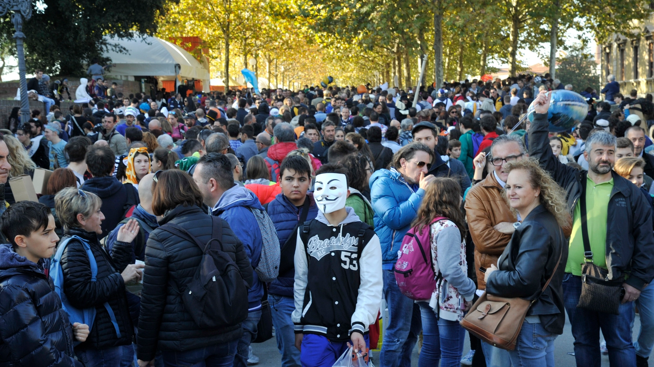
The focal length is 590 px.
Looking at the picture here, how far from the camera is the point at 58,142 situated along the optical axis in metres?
9.45

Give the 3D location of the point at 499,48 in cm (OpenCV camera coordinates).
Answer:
(1099, -860, 3766)

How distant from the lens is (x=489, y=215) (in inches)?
158

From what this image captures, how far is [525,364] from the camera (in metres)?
3.45

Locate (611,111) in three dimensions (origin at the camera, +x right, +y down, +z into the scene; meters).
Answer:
(7.31, -1.86, 15.18)

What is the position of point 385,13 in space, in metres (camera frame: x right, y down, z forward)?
(2.22, -6.41, 22.25)

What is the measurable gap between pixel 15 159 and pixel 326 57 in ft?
113

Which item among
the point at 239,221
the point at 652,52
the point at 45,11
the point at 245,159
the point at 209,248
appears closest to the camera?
the point at 209,248

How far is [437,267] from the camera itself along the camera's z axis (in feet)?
13.7

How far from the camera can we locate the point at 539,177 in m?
3.45

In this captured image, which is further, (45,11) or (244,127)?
(45,11)

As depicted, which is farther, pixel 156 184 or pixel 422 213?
pixel 422 213

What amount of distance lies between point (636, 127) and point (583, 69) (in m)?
49.5

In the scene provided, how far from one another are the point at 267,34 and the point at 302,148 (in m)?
39.2

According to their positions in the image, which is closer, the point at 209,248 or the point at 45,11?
the point at 209,248

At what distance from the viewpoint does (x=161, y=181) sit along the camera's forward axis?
3400 millimetres

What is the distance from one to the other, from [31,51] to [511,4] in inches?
891

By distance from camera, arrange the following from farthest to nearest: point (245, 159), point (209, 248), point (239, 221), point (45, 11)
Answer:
point (45, 11) → point (245, 159) → point (239, 221) → point (209, 248)

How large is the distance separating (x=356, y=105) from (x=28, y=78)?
15.1 metres

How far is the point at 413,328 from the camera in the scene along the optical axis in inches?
193

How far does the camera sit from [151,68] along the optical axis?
32969 millimetres

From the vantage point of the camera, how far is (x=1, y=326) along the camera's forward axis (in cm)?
267

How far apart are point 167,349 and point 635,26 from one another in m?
36.8
